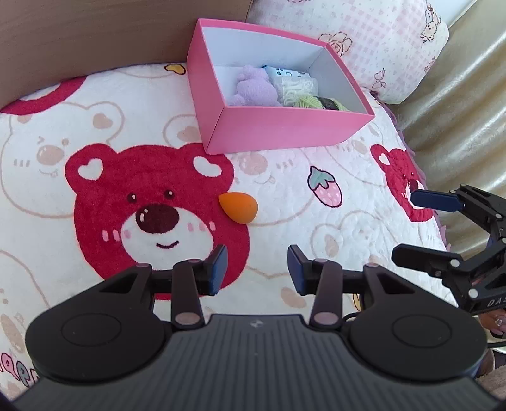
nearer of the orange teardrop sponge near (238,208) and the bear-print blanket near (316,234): the orange teardrop sponge
